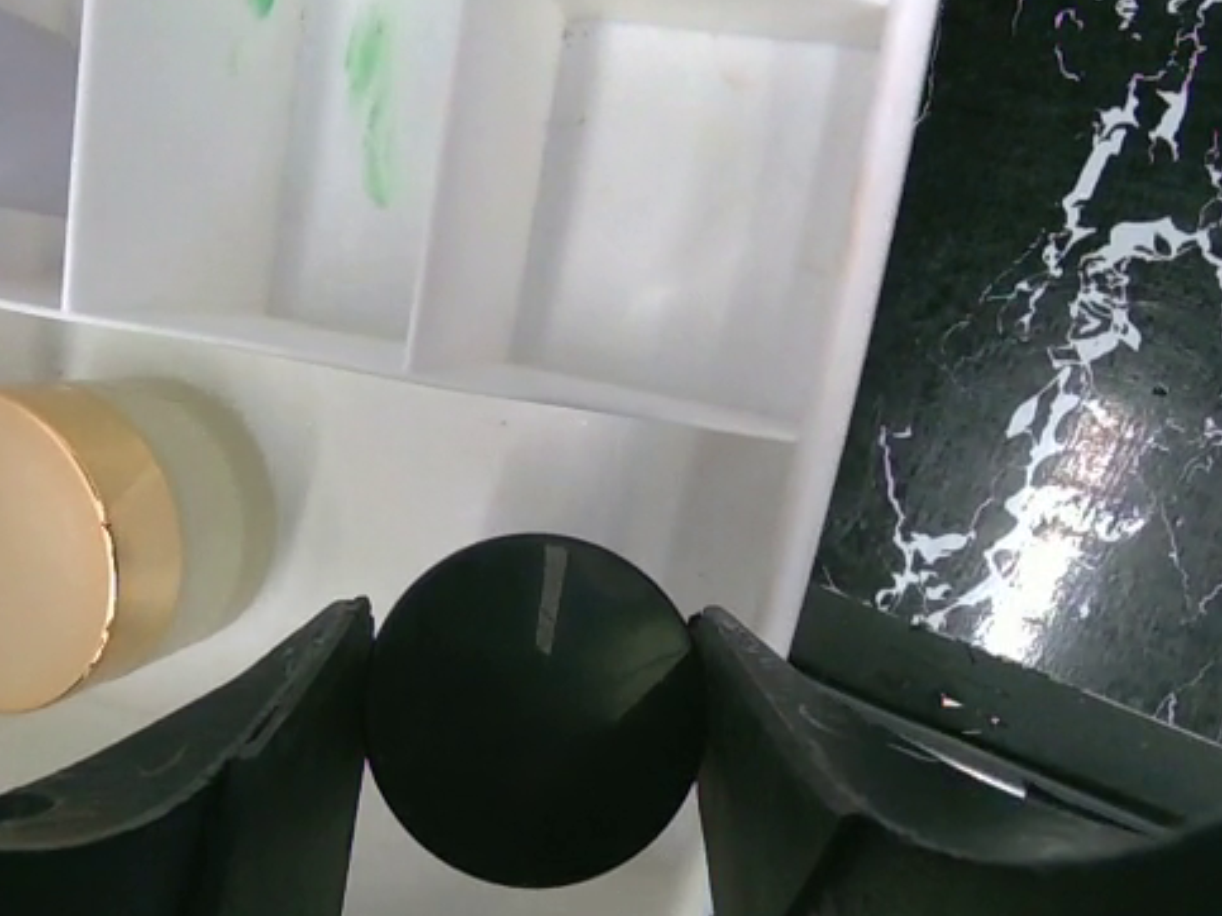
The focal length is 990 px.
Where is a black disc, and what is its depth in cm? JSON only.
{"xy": [532, 694], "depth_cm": 12.5}
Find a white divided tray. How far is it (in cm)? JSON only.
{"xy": [499, 180], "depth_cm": 15.4}
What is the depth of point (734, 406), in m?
0.167
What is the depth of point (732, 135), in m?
0.161
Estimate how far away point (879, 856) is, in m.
0.061
